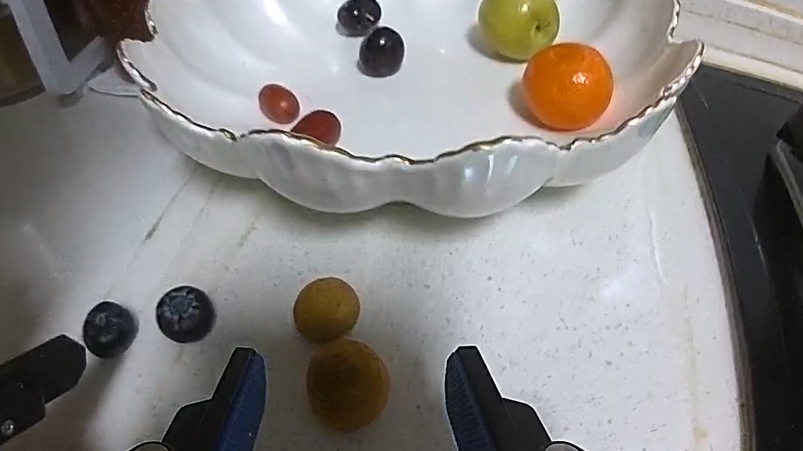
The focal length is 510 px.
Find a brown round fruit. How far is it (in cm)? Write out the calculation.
Location: (345, 375)
Edges: (331, 343), (364, 426)
Span in the image = sqrt((364 - 331)^2 + (426 - 343)^2) = 89 px
Real span: about 2.7 cm
Distance from the camera = focal length * real span / span in the image = 510 * 2.7 / 89 = 15.5 cm
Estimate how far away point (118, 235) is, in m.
0.23
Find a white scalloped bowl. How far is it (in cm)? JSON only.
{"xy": [440, 136], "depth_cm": 23.8}
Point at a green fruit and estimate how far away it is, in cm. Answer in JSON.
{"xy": [518, 14], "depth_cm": 25.5}
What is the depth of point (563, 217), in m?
0.20
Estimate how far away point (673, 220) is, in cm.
19.6
